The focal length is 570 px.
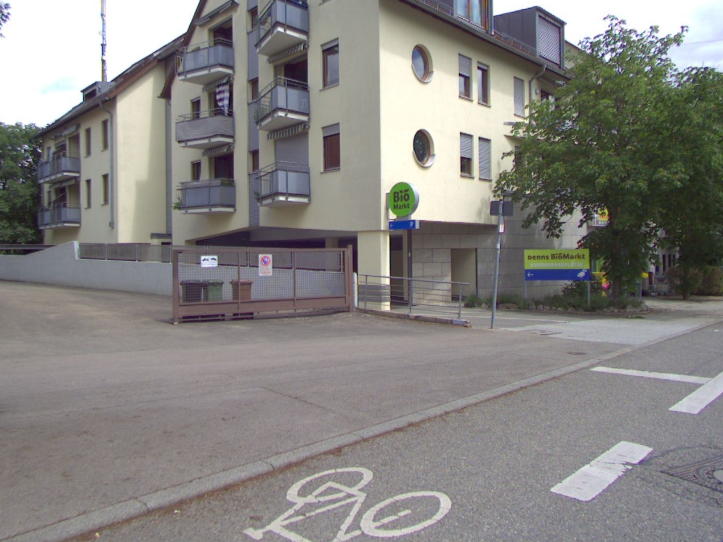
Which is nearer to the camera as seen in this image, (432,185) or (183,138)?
(432,185)

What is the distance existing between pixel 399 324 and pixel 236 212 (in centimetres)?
1176

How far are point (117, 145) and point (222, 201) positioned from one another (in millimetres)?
8692

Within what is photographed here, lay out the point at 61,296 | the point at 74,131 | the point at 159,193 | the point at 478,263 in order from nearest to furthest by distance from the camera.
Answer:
the point at 61,296 < the point at 478,263 < the point at 159,193 < the point at 74,131

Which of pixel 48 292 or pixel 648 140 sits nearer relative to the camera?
pixel 48 292

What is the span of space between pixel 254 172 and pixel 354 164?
5.45m

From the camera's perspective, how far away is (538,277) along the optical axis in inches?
780

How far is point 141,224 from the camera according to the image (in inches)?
1097

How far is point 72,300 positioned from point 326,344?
9209 millimetres

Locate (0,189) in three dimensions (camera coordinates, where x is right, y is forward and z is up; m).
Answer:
(-22.32, 32.62, 4.83)

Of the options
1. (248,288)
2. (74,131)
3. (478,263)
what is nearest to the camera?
(248,288)

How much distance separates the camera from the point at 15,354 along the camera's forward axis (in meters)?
8.38

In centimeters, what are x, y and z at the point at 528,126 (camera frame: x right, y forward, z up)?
(672, 2376, 570)

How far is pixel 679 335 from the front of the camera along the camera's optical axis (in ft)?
42.2

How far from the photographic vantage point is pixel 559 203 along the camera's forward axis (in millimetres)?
24460

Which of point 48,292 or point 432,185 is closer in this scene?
point 48,292

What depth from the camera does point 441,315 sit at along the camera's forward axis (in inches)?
652

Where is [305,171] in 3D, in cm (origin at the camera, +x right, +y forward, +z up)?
(-195, 1934, 333)

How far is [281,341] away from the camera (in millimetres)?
10429

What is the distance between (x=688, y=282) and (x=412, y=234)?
1361 centimetres

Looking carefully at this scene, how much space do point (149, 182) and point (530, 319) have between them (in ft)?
67.6

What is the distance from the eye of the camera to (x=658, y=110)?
18.0 metres

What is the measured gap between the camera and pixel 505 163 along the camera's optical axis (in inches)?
902
